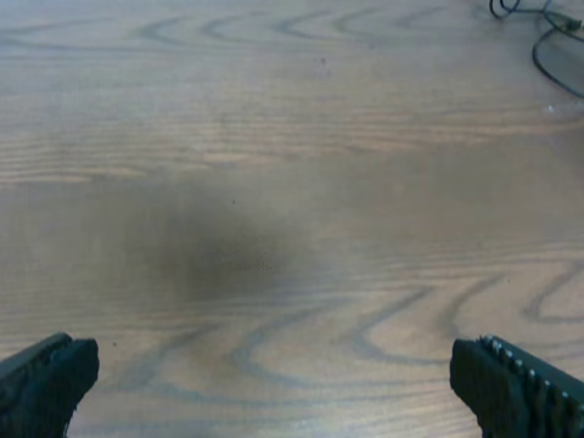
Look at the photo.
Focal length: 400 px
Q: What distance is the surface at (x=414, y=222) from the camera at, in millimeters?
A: 452 millimeters
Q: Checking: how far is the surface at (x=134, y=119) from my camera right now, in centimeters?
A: 48.0 centimeters
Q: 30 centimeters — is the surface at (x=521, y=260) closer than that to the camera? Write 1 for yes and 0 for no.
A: 0
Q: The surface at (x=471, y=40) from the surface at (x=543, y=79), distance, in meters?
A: 0.121 meters
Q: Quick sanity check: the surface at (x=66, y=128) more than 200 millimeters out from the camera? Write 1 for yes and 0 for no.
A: 1
